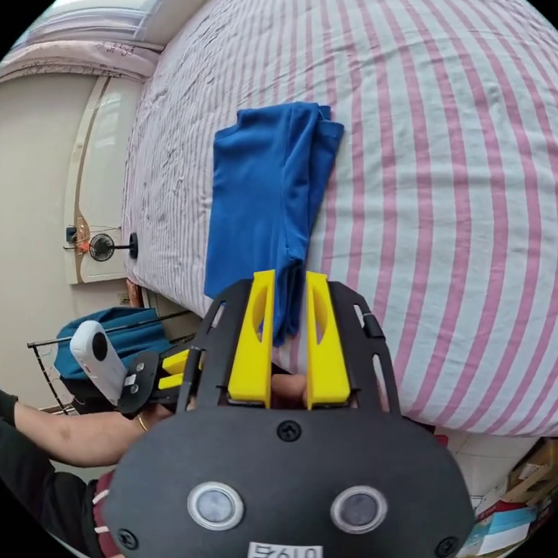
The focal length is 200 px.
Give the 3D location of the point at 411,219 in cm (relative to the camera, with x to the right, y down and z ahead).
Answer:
(19.2, -8.6, 24.6)

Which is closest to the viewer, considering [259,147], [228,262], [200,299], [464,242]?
[464,242]

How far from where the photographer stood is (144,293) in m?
1.915

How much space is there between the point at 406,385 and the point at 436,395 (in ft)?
0.175

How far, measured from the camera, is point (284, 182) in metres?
0.351

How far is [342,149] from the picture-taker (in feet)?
1.011

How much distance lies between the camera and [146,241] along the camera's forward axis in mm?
1350

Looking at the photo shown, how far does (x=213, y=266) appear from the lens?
23.11 inches

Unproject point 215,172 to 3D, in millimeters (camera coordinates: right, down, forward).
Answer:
(-191, -314, 532)

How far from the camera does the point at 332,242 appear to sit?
346 mm

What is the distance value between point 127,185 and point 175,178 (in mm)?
1615

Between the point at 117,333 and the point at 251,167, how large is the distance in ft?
6.046

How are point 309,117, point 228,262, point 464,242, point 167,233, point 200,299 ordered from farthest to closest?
point 167,233 > point 200,299 > point 228,262 > point 309,117 > point 464,242

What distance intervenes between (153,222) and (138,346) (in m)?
1.048

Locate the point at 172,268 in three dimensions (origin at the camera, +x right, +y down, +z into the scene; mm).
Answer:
(-554, -55, 970)

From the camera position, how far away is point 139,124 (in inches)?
60.15

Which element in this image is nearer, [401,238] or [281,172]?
[401,238]

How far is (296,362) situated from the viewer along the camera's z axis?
421mm

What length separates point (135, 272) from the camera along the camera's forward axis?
5.802ft

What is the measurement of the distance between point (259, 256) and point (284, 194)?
14.8cm

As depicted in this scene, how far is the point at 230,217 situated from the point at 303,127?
28.9 centimetres
